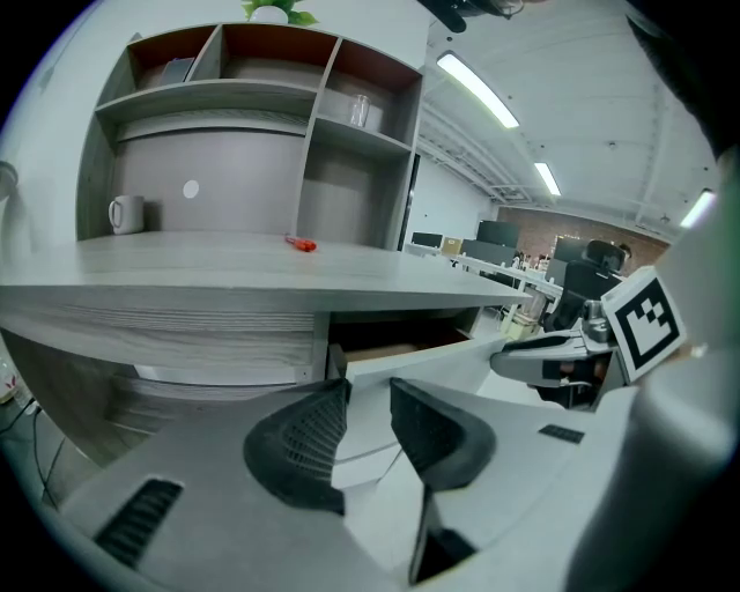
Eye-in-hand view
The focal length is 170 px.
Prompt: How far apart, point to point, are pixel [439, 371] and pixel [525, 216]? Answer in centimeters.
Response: 569.6

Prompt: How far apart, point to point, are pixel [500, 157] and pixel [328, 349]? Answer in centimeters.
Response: 421.8

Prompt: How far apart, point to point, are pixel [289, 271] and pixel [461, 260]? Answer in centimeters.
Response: 267.2

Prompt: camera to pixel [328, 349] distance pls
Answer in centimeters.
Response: 14.2

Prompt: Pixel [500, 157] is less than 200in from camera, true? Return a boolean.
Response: True

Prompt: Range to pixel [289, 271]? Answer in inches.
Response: 3.6

